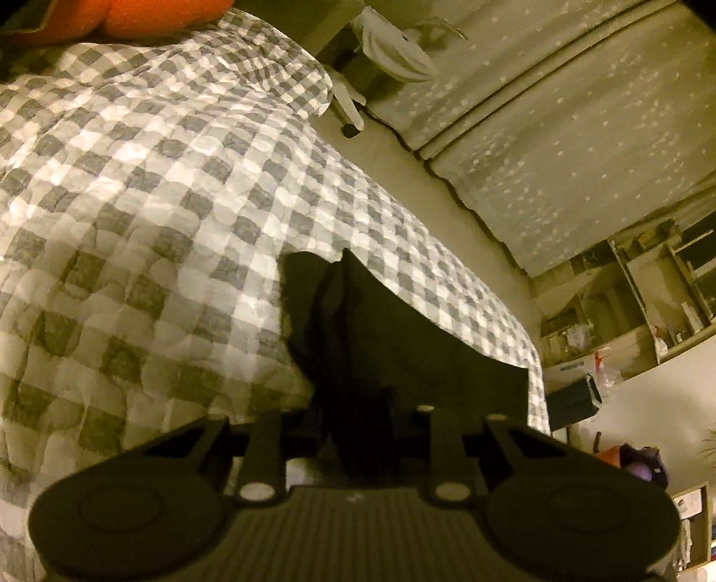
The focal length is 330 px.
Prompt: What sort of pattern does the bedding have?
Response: A checked pattern

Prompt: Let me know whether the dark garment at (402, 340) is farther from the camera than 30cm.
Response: No

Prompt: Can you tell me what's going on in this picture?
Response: A black gripper is positioned over a dark piece of cloth lying on a bed, with curtains and shelves in the background.

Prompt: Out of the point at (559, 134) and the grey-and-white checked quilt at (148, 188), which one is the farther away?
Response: The point at (559, 134)

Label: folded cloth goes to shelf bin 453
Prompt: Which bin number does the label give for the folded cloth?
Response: The label says the folded cloth goes to shelf bin 453.

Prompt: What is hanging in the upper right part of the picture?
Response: Curtains

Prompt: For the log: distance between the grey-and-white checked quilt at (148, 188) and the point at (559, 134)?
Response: 192.5cm

